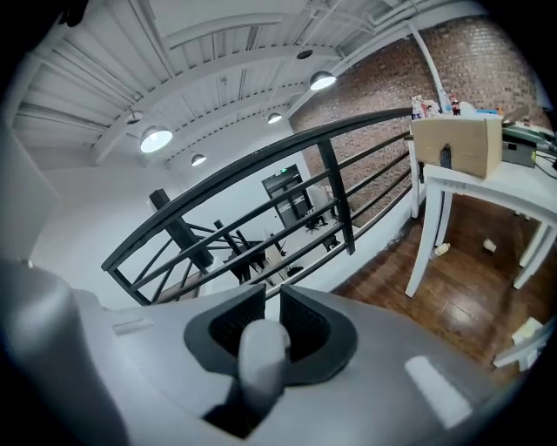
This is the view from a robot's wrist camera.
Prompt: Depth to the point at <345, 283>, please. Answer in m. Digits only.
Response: 0.84

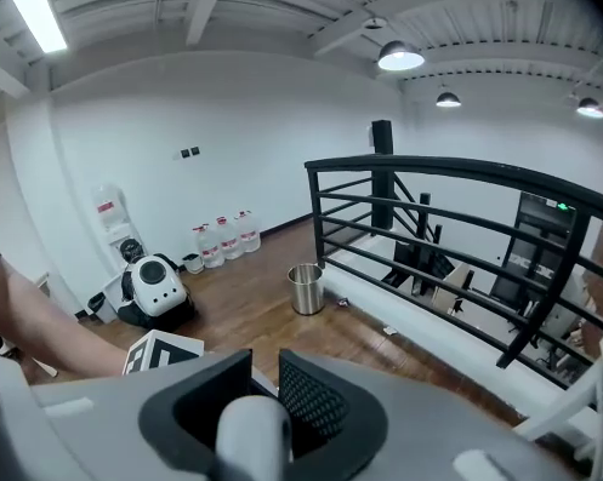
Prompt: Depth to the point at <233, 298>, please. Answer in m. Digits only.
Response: 1.51

